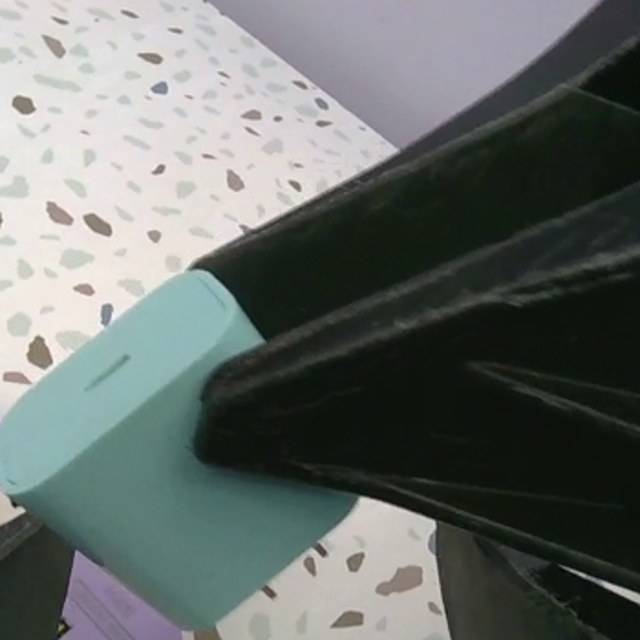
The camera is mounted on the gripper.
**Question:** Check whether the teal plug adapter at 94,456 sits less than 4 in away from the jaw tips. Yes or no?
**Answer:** yes

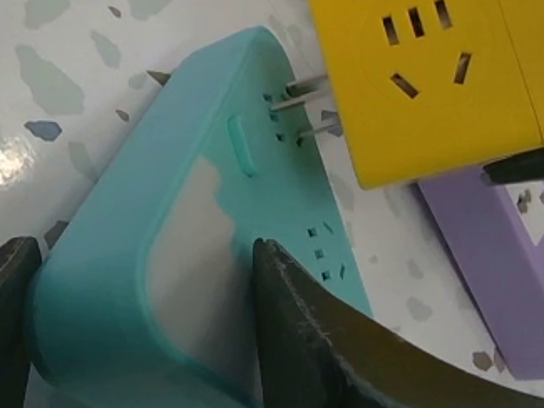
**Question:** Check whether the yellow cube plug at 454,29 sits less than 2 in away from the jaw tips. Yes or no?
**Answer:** no

